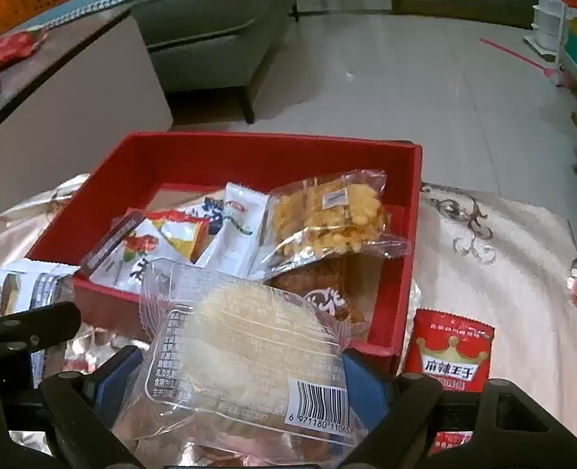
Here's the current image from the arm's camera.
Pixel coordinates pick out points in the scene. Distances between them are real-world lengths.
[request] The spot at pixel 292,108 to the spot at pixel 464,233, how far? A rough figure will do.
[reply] 788mm.
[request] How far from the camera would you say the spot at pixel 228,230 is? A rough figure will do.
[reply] 300mm.
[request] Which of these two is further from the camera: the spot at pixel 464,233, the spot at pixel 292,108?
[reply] The spot at pixel 292,108.
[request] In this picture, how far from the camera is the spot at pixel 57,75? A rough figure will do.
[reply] 487mm.
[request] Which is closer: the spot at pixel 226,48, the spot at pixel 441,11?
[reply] The spot at pixel 226,48.
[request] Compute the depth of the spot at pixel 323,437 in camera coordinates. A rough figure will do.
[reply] 112mm.
